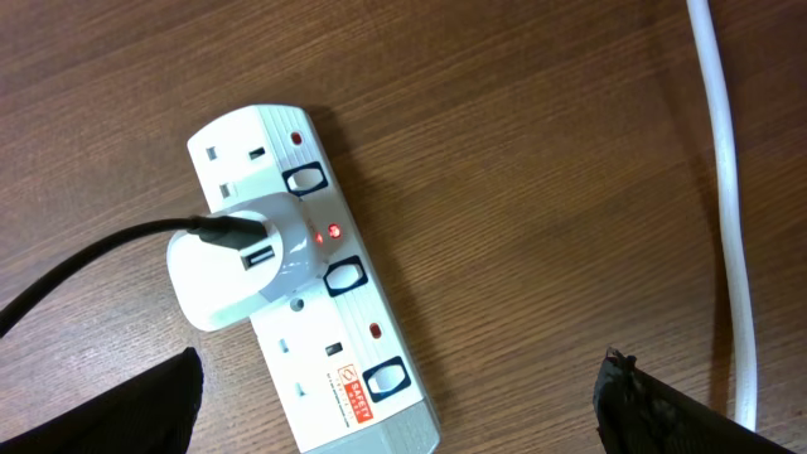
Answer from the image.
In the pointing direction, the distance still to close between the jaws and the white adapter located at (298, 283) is 8 cm.
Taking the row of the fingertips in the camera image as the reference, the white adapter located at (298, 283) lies above it.
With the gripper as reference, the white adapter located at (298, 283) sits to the left.
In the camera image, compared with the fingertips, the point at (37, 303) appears higher.
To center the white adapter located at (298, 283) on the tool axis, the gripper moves 5 cm to the left and 3 cm down.
